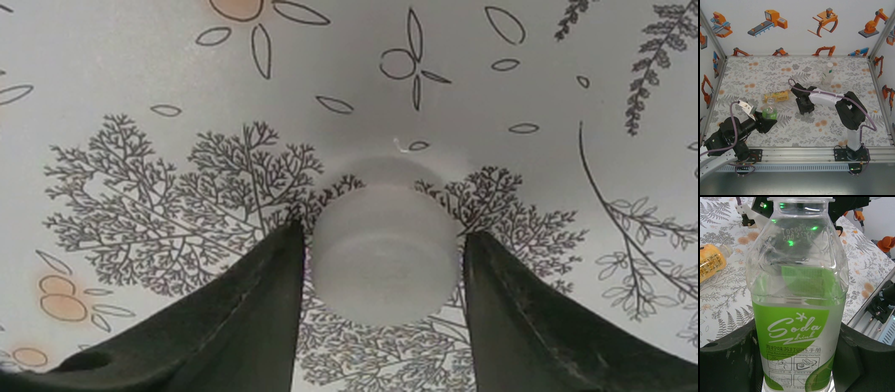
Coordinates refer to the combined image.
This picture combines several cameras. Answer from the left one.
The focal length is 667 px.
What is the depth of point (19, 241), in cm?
15.0
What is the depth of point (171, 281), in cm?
15.8
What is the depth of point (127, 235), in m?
0.15
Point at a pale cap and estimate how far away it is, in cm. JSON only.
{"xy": [380, 261], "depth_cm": 13.5}
